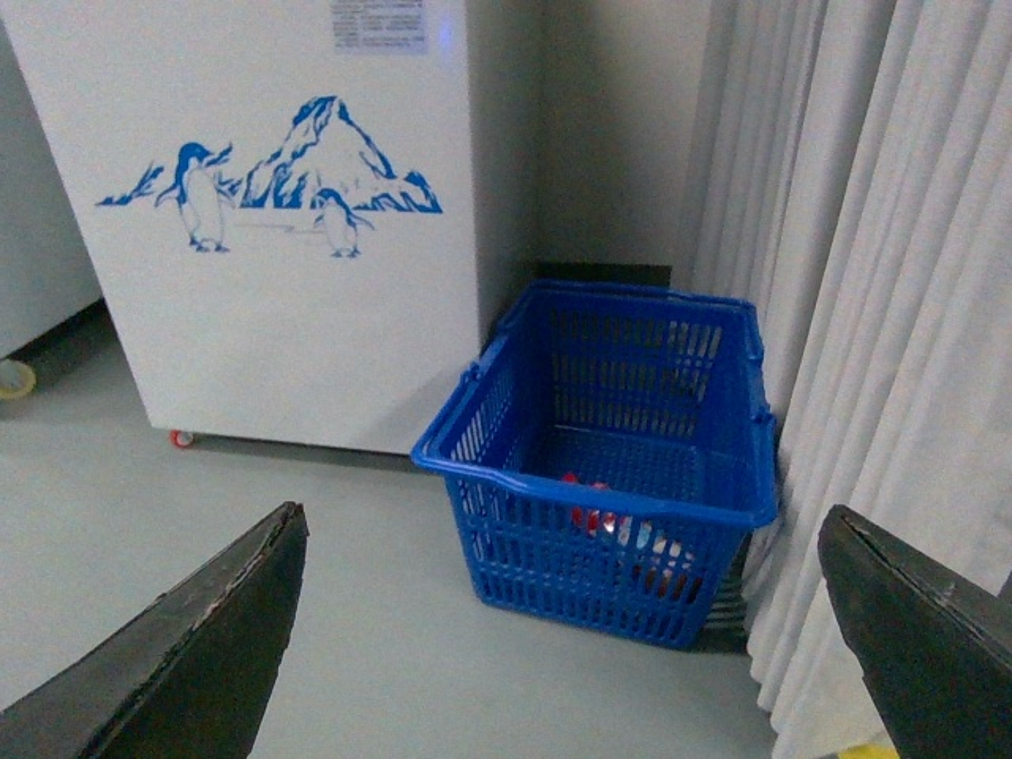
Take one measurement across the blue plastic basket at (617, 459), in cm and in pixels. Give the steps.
Real span: about 34.4 cm
Edges: (440, 411), (775, 491)
Apparent span = sqrt((775 - 440)^2 + (491 - 411)^2) = 344 px
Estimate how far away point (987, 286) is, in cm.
33.9
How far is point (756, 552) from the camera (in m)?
0.68
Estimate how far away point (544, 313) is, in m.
0.93
